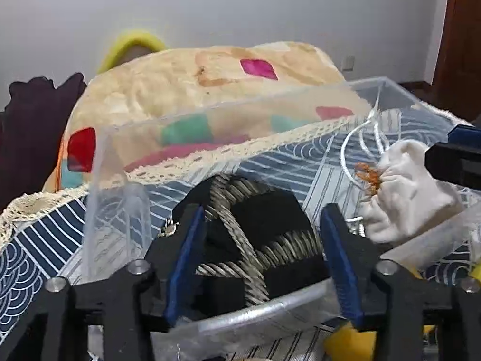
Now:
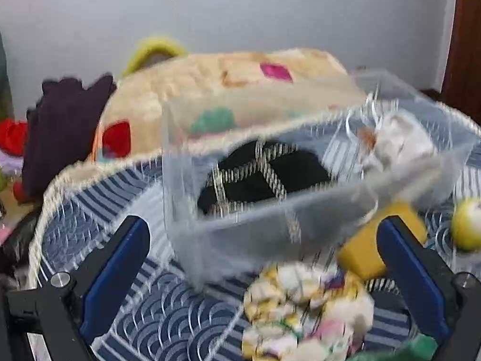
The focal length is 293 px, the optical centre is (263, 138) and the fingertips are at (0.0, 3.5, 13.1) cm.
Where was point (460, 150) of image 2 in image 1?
out of view
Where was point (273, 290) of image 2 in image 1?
out of view
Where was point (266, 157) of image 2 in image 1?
[228, 203]
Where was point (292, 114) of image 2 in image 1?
[275, 120]
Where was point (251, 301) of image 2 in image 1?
out of view
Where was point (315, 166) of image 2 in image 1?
[296, 215]
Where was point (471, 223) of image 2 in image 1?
out of view
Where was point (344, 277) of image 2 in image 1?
out of view
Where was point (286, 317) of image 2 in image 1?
out of view
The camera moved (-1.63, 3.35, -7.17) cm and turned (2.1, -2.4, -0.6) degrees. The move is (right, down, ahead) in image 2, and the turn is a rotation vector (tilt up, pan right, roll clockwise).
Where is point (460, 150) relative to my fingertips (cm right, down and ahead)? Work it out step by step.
In image 1: out of view, so can't triangulate
Estimated depth ≈ 20.2 cm
Right of the camera ≈ 16.3 cm
Down from the camera ≈ 1.0 cm
From the fingertips = (right, down, depth) − fingertips = (16.3, 1.0, 20.2) − (0.0, 3.5, 13.1) = (16.3, -2.5, 7.1) cm
Would the fingertips close on that exact spot? no
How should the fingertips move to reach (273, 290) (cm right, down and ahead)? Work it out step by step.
In image 1: out of view, so can't triangulate
Estimated depth ≈ 17.6 cm
Right of the camera ≈ 0.6 cm
Down from the camera ≈ 10.2 cm
From the fingertips = (right, down, depth) − fingertips = (0.6, 10.2, 17.6) − (0.0, 3.5, 13.1) = (0.6, 6.7, 4.5) cm
Would the fingertips close on that exact spot? no
